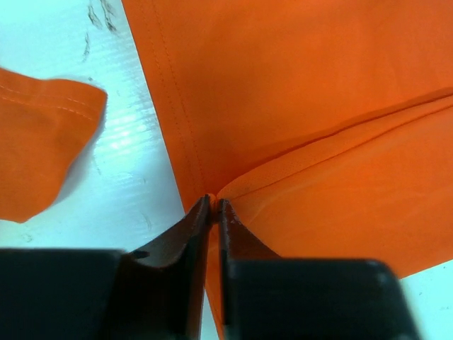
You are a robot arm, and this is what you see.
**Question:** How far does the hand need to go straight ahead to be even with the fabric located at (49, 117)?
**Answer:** 3.0 centimeters

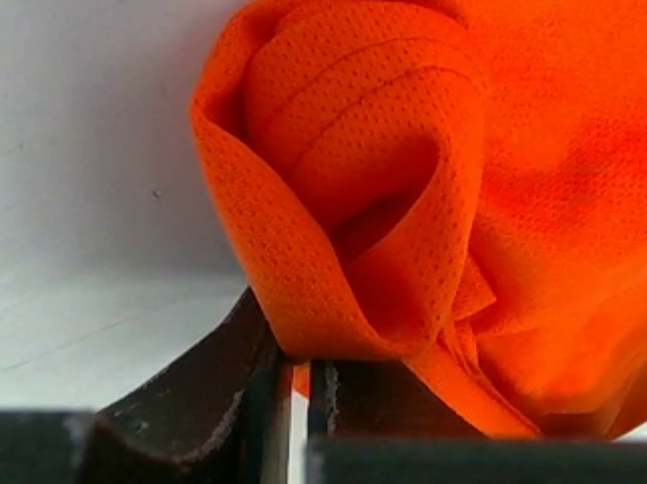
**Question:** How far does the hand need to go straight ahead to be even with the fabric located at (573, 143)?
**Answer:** 2.0 centimeters

